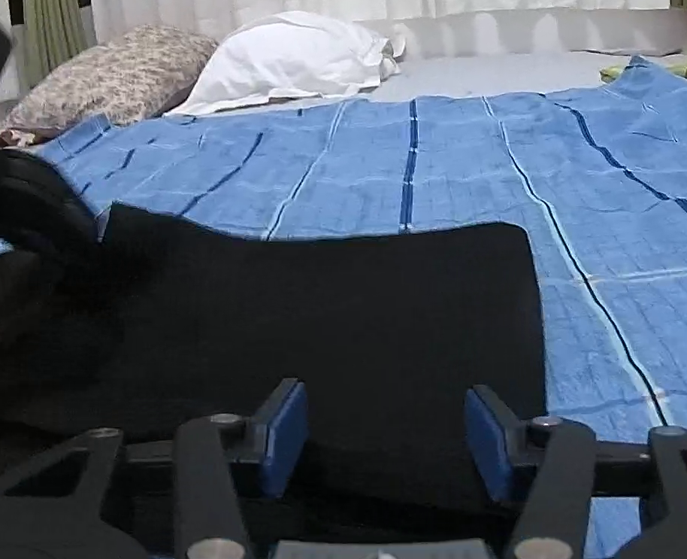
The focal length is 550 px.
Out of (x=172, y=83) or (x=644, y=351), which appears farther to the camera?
(x=172, y=83)

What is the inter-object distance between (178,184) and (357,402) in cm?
46.5

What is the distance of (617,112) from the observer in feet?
2.023

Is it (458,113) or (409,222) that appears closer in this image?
(409,222)

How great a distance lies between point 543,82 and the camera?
1.050m

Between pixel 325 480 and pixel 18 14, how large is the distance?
216.6 centimetres

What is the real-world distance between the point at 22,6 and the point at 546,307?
2.145m

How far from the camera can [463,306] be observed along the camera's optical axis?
26.7cm

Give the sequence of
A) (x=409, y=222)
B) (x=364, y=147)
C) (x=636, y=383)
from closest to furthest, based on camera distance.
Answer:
(x=636, y=383), (x=409, y=222), (x=364, y=147)

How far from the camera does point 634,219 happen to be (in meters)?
0.347

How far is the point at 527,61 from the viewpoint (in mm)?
1379

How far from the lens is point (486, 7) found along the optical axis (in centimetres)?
156.6

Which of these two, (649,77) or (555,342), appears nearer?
(555,342)

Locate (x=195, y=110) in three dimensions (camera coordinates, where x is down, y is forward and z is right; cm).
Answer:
(-36.9, 118.2, -33.2)

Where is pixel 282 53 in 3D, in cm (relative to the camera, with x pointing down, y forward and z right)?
(-50.1, 117.7, -14.0)

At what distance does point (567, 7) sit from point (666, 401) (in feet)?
5.551

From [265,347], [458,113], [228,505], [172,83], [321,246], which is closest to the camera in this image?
[228,505]

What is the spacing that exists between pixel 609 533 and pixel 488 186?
361 millimetres

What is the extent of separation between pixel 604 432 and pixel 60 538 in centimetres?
18.3

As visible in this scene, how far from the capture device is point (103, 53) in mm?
1320

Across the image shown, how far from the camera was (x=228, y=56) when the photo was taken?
1197 mm

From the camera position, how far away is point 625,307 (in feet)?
0.844

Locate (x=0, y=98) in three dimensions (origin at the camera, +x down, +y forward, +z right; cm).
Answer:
(-61.3, 164.2, -122.4)
